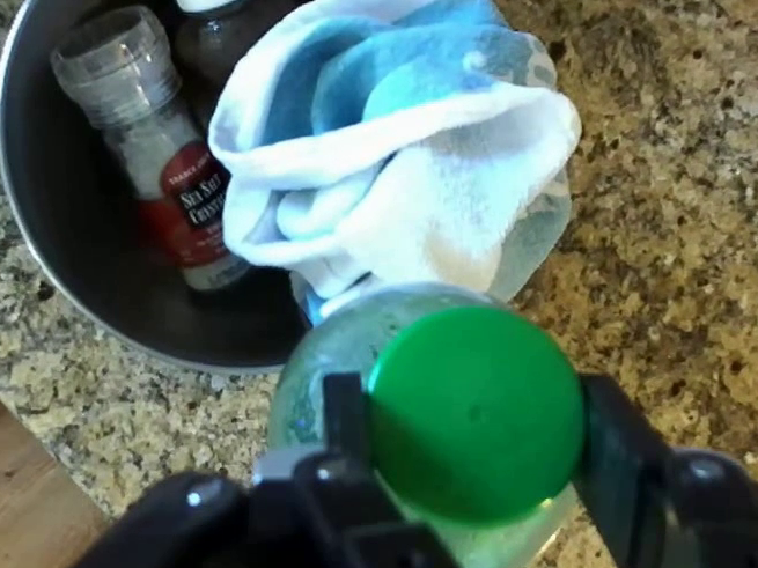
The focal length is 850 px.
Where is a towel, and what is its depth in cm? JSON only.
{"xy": [394, 132], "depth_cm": 30.9}
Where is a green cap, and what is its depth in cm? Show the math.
Pixel: (471, 384)
Endpoints: (468, 306), (485, 526)
Size in the image = √((485 − 468)² + (526 − 306)²) = 221 px
Actual size ≈ 4.0 cm
Distance = focal length × actual size ÷ size in the image = 850 × 4.0 ÷ 221 = 15.4 cm
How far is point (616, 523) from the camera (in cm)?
14.3
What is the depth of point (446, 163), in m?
0.31
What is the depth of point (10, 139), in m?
0.32
